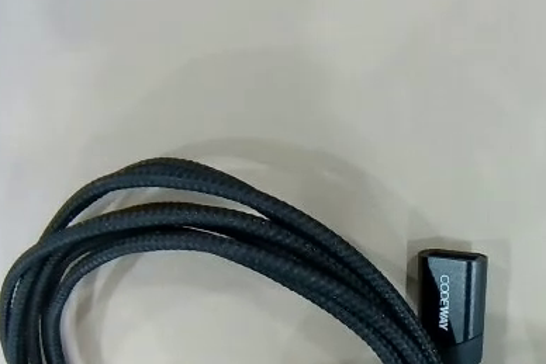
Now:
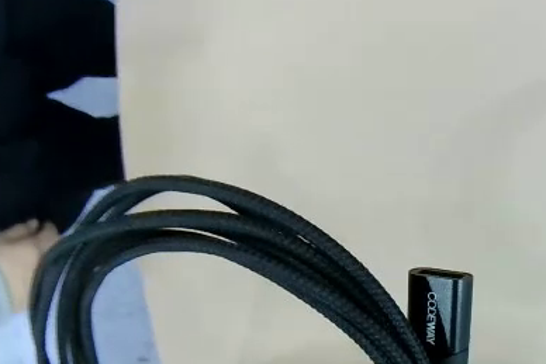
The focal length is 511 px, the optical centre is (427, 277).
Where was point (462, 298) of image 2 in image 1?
moved
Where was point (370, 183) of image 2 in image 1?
out of view
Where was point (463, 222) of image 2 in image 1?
out of view
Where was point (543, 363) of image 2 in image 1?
out of view
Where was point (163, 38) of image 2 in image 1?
out of view
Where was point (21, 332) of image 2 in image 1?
out of view
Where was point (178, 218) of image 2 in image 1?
on the gripper
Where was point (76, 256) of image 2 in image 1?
on the gripper
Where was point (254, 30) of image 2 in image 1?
out of view
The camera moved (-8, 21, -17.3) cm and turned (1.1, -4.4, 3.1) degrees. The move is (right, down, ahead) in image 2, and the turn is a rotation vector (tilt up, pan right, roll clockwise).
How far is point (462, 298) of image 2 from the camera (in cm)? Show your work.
Match in image 1: it moved, so can't triangulate
Depth by eye ≈ 13.8 cm
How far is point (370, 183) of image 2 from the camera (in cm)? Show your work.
Match in image 1: out of view, so can't triangulate
Depth by eye ≈ 36.0 cm
